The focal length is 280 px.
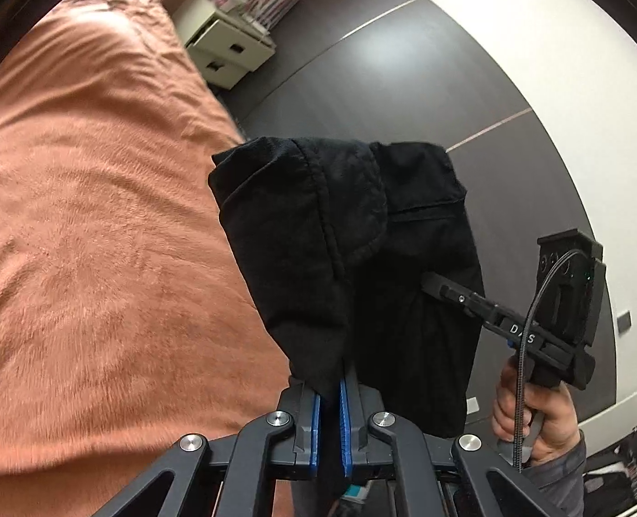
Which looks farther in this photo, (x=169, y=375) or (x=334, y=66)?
(x=334, y=66)

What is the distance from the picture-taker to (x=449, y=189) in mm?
151

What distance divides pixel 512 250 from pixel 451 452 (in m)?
1.039

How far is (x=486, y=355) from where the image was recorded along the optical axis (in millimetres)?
946

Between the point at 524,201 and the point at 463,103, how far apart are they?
1.377 feet

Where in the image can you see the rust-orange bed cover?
(89, 230)

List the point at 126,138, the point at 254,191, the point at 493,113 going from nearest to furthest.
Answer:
the point at 254,191 < the point at 126,138 < the point at 493,113

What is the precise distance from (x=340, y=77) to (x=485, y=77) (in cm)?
58.0

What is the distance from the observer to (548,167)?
726 millimetres

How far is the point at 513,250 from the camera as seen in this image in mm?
848

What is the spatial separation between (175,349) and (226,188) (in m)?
0.115

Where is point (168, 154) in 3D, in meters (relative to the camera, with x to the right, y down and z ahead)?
(-0.142, -0.103, 0.227)

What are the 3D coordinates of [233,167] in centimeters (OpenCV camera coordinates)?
(-3.1, -3.4, 9.7)

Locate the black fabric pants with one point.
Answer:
[348,248]

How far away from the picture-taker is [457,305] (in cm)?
15.6

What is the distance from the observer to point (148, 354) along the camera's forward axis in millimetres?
138

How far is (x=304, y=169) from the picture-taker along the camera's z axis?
0.100 m

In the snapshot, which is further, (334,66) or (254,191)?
(334,66)

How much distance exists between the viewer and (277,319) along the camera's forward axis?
101 millimetres
